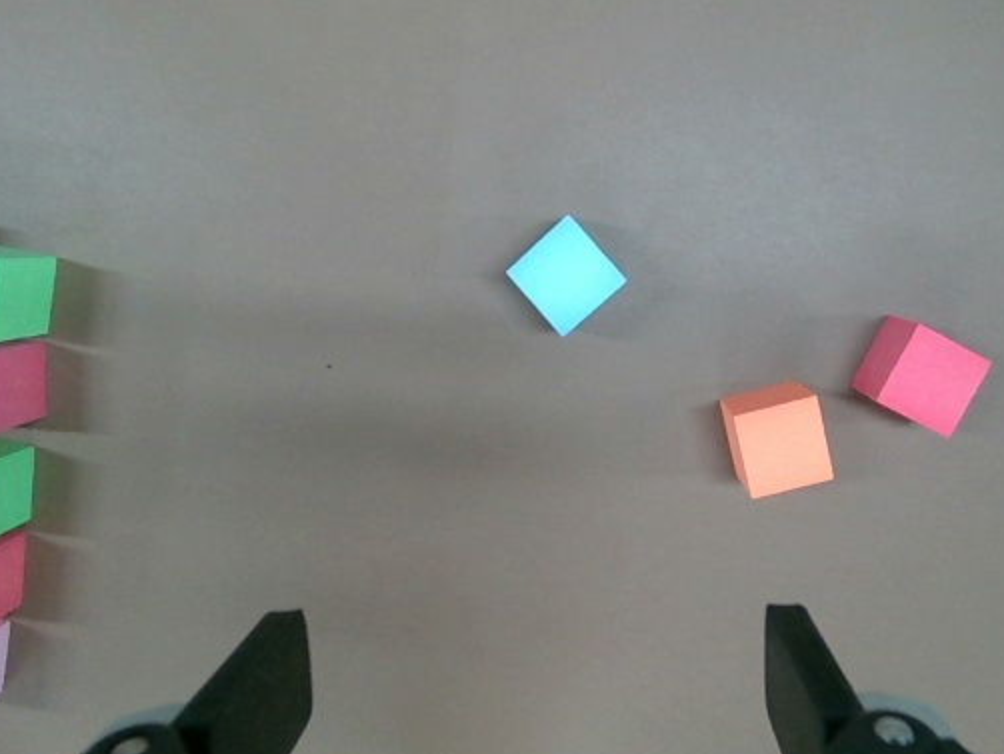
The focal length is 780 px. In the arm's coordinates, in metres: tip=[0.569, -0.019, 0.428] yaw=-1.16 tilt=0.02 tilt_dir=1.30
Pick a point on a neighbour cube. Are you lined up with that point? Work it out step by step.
Neighbour cube: at (777, 437)
Spot straight below the gripper: (579, 360)
Gap right in the picture ~ 0.138 m
Gap up in the picture ~ -0.048 m
Picture right, in the arm's axes = (cos(yaw), sin(yaw)) = (cos(-1.16), sin(-1.16)) = (0.399, -0.917)
Picture up, in the arm's axes = (-sin(yaw), cos(yaw)) = (0.917, 0.399)
Move = gap right * picture right + gap up * picture up = 0.138 * (0.399, -0.917) + (-0.048) * (0.917, 0.399) = (0.011, -0.146) m
Goal = tip + move = (0.569, -0.019) + (0.011, -0.146) = (0.580, -0.165) m
Distance to move = sqrt(0.011**2 + (-0.146)**2) = 0.146 m
Lined up (within 0.02 m)? 0.146 >= 0.02, so no
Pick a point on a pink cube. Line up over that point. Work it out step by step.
Pink cube: at (915, 371)
Spot straight below the gripper: (579, 360)
Gap right in the picture ~ 0.235 m
Gap up in the picture ~ -0.004 m
Picture right, in the arm's axes = (cos(yaw), sin(yaw)) = (cos(-1.16), sin(-1.16)) = (0.399, -0.917)
Picture up, in the arm's axes = (-sin(yaw), cos(yaw)) = (0.917, 0.399)
Move = gap right * picture right + gap up * picture up = 0.235 * (0.399, -0.917) + (-0.004) * (0.917, 0.399) = (0.090, -0.217) m
Goal = tip + move = (0.569, -0.019) + (0.090, -0.217) = (0.659, -0.236) m
Distance to move = sqrt(0.090**2 + (-0.217)**2) = 0.235 m
Lined up already (within 0.02 m)? 0.235 >= 0.02, so no
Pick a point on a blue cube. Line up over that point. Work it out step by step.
Blue cube: at (565, 275)
Spot straight below the gripper: (579, 360)
Gap right in the picture ~ -0.008 m
Gap up in the picture ~ 0.066 m
Picture right, in the arm's axes = (cos(yaw), sin(yaw)) = (cos(-1.16), sin(-1.16)) = (0.399, -0.917)
Picture up, in the arm's axes = (-sin(yaw), cos(yaw)) = (0.917, 0.399)
Move = gap right * picture right + gap up * picture up = -0.008 * (0.399, -0.917) + 0.066 * (0.917, 0.399) = (0.057, 0.034) m
Goal = tip + move = (0.569, -0.019) + (0.057, 0.034) = (0.626, 0.015) m
Distance to move = sqrt(0.057**2 + 0.034**2) = 0.066 m
Lined up already (within 0.02 m)? 0.066 >= 0.02, so no
